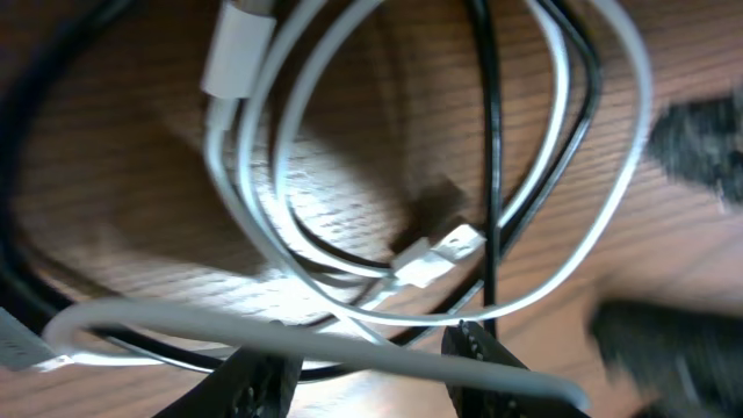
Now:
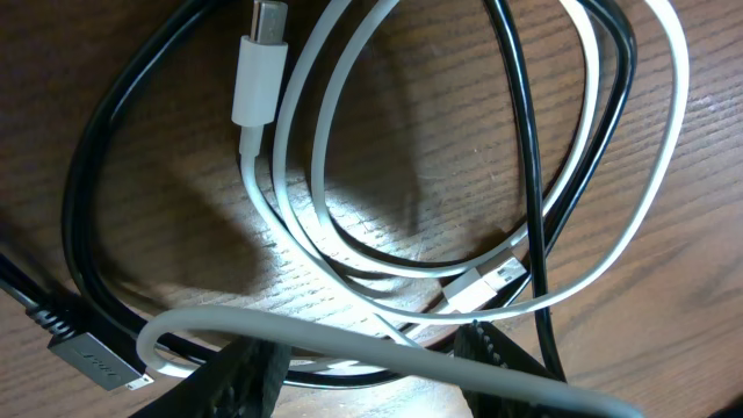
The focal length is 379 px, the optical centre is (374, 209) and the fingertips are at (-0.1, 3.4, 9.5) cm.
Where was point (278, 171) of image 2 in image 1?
[243, 152]
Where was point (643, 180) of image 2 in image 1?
[590, 206]
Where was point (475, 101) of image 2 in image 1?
[448, 108]
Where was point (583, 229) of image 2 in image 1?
[530, 245]
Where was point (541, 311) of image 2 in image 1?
[489, 322]
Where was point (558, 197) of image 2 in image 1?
[515, 213]
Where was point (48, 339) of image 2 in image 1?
out of view
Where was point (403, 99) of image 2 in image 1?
[377, 95]
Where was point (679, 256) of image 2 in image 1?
[608, 280]
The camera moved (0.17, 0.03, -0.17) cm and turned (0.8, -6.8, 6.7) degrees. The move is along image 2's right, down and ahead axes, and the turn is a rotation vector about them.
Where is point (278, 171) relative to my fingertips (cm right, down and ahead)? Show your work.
In image 1: (243, 152)
Lens distortion: small
Without the rotation = (243, 152) rotated by (-0.8, 6.8, -6.7) degrees = (287, 172)
Shift in x = 287 - 278 = 9 px, too small to triangulate
Estimated depth ≈ 8.7 cm
Right of the camera = (x - centre x) * depth / focal length = (278 - 374) * 8.7 / 379 = -2.2 cm
Down from the camera = (y - centre y) * depth / focal length = (171 - 209) * 8.7 / 379 = -0.9 cm
Offset = (right, down, depth) - fingertips = (-2.2, -0.9, 8.7) - (-0.1, 3.4, 9.5) = (-2.1, -4.3, -0.8) cm
Would the fingertips close on that exact spot? no
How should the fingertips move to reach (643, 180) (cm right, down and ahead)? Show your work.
In image 1: (590, 206)
Lens distortion: small
Without the rotation = (590, 206) rotated by (-0.8, 6.8, -6.7) degrees = (652, 181)
Shift in x = 652 - 643 = 9 px, too small to triangulate
Estimated depth ≈ 12.9 cm
Right of the camera = (x - centre x) * depth / focal length = (643 - 374) * 12.9 / 379 = 9.2 cm
Down from the camera = (y - centre y) * depth / focal length = (180 - 209) * 12.9 / 379 = -1.0 cm
Offset = (right, down, depth) - fingertips = (9.2, -1.0, 12.9) - (-0.1, 3.4, 9.5) = (9.3, -4.4, 3.4) cm
Would the fingertips close on that exact spot? no
